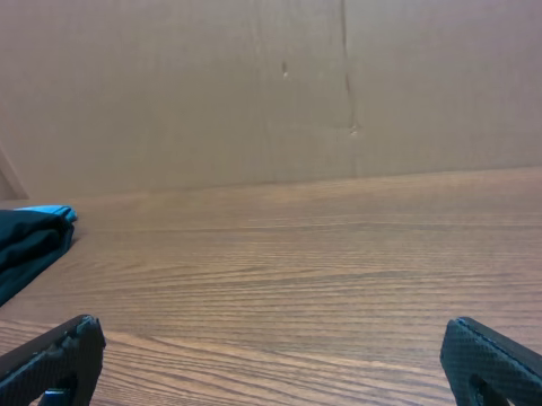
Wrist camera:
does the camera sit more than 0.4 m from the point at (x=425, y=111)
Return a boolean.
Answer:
True
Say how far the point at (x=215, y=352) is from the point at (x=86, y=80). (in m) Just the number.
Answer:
0.620
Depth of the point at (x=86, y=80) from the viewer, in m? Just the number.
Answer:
0.719
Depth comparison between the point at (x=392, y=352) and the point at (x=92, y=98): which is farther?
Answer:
point at (x=92, y=98)
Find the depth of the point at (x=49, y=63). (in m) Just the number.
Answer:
0.726
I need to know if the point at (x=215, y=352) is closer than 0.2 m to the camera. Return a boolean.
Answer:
False
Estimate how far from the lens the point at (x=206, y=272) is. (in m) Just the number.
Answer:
0.466
